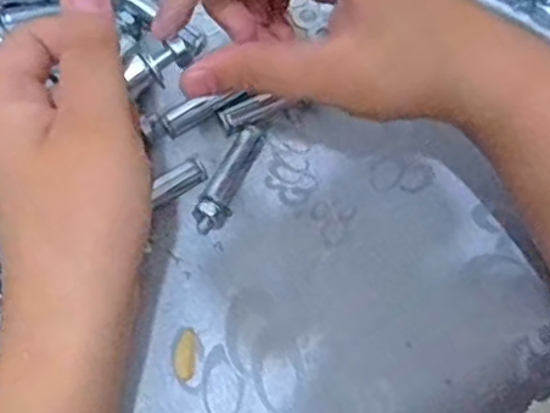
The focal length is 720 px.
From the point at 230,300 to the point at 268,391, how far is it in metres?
0.04

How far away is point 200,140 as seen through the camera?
0.34 meters

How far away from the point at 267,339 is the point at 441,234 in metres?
0.09

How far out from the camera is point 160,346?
11.82 inches

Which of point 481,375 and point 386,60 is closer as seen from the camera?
point 386,60

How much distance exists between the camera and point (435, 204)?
33.4 cm

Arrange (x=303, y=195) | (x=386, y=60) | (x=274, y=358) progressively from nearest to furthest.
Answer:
(x=386, y=60) < (x=274, y=358) < (x=303, y=195)

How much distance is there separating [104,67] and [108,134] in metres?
0.02

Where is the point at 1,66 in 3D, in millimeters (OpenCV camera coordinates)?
(-93, -48, 243)

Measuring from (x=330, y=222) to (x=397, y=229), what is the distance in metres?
0.03

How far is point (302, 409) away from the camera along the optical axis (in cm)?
29.4

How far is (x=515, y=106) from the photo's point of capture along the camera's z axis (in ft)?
0.86

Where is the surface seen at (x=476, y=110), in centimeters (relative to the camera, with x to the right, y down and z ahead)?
(7.2, -3.4, 26.1)

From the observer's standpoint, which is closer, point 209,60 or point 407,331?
point 209,60

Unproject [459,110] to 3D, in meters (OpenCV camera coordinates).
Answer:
(0.066, -0.034, 0.261)

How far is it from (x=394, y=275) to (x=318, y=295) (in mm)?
35

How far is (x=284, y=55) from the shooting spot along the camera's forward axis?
0.25m

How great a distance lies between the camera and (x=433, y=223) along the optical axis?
33.0 cm

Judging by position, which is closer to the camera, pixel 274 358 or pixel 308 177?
pixel 274 358

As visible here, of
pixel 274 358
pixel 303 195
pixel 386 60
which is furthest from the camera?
pixel 303 195

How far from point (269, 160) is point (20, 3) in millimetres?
140

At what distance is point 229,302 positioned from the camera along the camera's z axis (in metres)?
0.31

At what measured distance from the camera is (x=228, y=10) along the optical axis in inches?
10.36
